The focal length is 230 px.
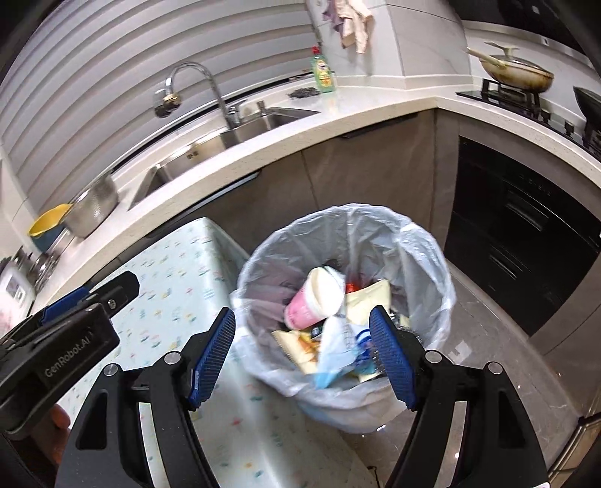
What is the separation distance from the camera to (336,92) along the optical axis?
76.1cm

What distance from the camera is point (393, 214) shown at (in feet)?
0.92

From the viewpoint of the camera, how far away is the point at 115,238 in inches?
15.33

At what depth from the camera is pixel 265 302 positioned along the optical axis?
0.989 ft

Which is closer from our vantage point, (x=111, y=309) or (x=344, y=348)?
(x=111, y=309)

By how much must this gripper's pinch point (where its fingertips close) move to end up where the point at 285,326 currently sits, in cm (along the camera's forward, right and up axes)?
(21.2, -2.6, -7.6)

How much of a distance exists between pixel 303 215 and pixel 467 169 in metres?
0.58

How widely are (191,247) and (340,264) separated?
26.4 cm

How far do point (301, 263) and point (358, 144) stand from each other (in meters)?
0.38

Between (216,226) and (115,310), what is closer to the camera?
(115,310)

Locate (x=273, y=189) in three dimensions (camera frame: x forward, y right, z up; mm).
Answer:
(523, -66, 145)

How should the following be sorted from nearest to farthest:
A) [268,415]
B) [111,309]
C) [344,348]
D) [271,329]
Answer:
[111,309] → [268,415] → [344,348] → [271,329]

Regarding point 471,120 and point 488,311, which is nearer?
point 471,120

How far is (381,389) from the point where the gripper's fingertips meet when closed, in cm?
10.9

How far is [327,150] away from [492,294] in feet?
2.91

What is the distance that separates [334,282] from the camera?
35.1 cm

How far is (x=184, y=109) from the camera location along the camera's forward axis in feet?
2.51

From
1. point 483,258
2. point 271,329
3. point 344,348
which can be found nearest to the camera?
point 344,348

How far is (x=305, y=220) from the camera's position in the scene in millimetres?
323

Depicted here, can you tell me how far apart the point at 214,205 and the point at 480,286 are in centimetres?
106.0

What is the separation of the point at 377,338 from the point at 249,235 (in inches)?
19.64

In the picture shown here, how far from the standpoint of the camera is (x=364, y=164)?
0.59m

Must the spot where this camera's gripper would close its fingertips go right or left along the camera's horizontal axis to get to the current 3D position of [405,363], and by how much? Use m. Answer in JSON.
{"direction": "right", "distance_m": 0.036}

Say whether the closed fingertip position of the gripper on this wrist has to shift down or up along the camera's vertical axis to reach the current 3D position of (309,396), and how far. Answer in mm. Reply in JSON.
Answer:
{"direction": "down", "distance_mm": 88}

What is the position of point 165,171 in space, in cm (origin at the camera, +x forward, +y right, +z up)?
(76.8, -53.8, 31.9)

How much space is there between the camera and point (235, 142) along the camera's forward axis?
32.04 inches

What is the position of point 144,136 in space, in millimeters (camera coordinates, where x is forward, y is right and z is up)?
(744, -682, 500)
